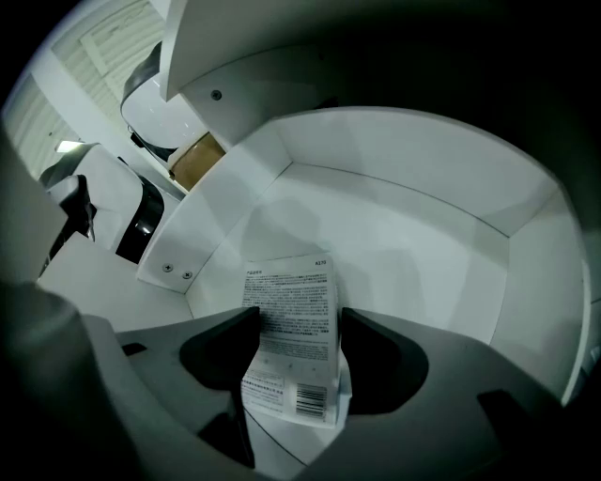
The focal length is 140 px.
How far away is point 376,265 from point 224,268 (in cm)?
17.5

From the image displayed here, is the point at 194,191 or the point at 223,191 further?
the point at 223,191

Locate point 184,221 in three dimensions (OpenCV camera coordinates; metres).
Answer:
(-0.143, -0.023, 0.147)

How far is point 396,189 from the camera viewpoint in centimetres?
13.6

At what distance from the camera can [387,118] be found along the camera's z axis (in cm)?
8.6

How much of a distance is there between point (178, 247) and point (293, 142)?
21.5 centimetres

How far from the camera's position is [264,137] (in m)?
0.17

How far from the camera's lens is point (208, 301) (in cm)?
15.8

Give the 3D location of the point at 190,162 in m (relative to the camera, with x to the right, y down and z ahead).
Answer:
(-0.210, -0.147, 0.212)

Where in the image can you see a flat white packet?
(292, 330)

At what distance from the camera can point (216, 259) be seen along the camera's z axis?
18.4cm

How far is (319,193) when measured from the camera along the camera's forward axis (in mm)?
172

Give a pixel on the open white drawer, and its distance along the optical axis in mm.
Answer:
(423, 189), 117 mm

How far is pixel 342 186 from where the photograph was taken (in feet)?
0.54

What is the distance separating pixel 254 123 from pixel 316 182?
132mm

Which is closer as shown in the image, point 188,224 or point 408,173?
point 408,173

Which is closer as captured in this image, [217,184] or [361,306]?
[361,306]

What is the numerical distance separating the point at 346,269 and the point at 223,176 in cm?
18.1

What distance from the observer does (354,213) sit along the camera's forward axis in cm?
14.2
